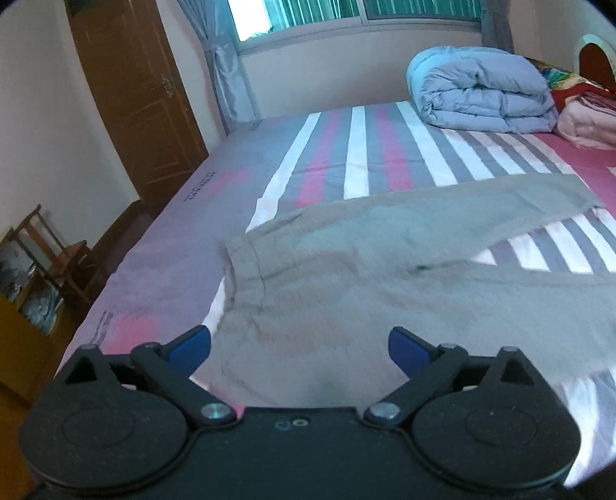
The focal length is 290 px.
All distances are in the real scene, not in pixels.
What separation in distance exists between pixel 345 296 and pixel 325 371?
4.63 inches

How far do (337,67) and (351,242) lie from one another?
137.2cm

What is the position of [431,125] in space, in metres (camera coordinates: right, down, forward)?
(0.439, -0.447, 0.799)

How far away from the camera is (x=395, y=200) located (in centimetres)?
54.1

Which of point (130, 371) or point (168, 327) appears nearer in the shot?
point (130, 371)

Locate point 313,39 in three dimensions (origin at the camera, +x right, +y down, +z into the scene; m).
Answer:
(0.086, -1.251, 1.265)

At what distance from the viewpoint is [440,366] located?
7.8cm

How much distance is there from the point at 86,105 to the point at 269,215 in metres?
2.10

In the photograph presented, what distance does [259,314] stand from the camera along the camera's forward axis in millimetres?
409

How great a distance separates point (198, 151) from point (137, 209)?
80.9 cm

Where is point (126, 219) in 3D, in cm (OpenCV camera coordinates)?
(-139.6, -33.1, 201.4)

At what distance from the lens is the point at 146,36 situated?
1.23m

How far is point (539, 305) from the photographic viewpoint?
0.29 meters

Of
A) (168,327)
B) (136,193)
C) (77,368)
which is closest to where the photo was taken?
(77,368)

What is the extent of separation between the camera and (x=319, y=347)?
34.7 cm

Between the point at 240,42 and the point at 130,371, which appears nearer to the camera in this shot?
the point at 130,371

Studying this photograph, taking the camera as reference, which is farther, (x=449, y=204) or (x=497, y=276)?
(x=449, y=204)

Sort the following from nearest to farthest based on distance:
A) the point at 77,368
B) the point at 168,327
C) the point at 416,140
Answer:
the point at 77,368, the point at 168,327, the point at 416,140

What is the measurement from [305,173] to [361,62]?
1.10 metres

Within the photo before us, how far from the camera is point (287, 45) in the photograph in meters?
1.31

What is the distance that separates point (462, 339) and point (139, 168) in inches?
93.13

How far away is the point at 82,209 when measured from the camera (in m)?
1.64

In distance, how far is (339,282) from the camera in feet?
1.38
